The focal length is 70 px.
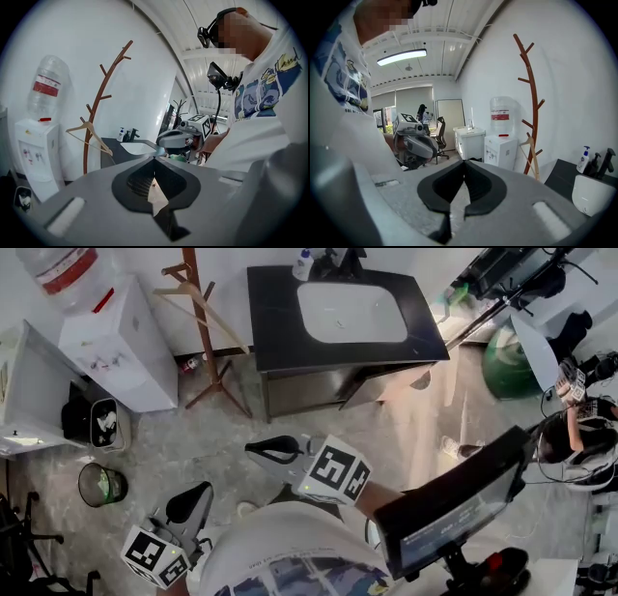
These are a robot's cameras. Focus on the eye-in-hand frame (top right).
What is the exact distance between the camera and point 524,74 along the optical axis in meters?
0.527

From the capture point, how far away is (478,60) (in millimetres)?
1257

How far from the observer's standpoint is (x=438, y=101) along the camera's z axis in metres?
2.440

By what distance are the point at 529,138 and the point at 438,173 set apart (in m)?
0.586

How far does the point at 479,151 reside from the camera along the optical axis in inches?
55.50

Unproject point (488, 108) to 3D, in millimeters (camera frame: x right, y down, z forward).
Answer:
(421, -249, 1205)

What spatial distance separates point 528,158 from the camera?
1.235ft

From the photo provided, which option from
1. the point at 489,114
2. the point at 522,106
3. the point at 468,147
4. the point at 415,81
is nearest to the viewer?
the point at 522,106

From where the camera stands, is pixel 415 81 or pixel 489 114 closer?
pixel 489 114

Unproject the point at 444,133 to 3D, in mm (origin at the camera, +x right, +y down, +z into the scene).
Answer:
(-665, 339, 2377)

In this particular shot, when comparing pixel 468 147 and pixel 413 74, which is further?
pixel 413 74

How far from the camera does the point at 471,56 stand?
4.768 ft

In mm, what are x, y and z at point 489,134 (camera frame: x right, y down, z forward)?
(447, 199, 1260)

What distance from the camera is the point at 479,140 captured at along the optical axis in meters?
1.383

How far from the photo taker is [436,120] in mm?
2586

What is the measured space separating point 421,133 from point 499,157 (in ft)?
2.371

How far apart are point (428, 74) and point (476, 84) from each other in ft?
7.292

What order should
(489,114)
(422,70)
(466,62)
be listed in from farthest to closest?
(422,70) → (466,62) → (489,114)

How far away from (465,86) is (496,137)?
195.3 centimetres

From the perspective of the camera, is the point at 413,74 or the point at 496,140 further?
the point at 413,74

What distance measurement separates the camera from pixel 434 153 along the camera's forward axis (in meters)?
0.157

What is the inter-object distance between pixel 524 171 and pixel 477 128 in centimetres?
129.2

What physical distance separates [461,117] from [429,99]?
149.0 cm
